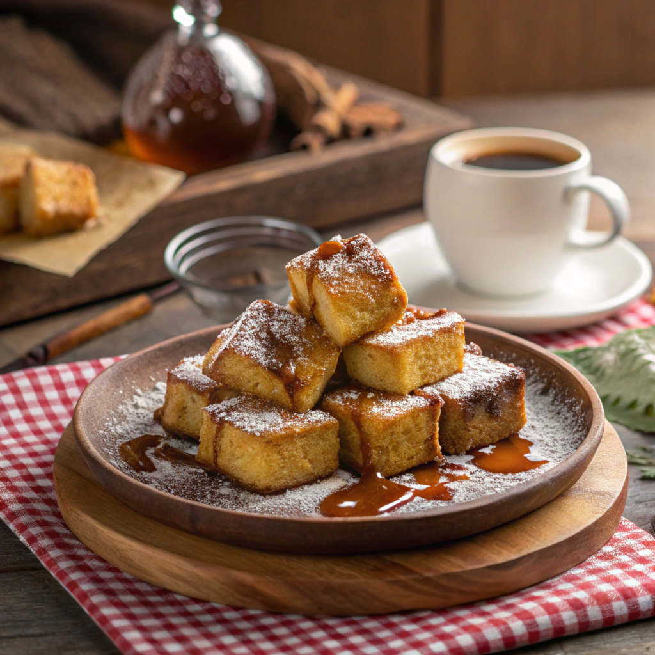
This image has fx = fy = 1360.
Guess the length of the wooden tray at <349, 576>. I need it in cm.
21.2 centimetres
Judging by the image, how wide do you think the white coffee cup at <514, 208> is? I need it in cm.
10.5 centimetres
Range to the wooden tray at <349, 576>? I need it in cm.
53.2 centimetres
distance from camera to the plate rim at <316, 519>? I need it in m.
0.529 metres
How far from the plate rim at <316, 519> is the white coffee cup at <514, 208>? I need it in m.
0.361 metres
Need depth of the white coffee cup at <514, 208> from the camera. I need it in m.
0.835 metres
